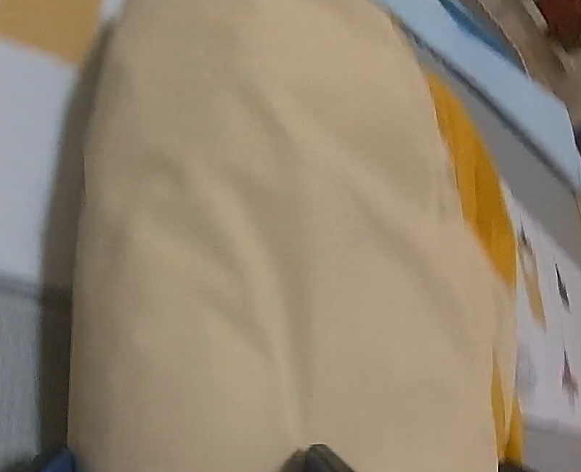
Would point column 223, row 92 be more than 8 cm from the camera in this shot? yes
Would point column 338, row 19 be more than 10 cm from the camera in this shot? yes
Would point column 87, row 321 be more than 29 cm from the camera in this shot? no
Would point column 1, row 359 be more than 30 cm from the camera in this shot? no
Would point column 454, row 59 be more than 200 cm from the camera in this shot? no
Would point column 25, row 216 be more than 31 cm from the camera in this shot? no
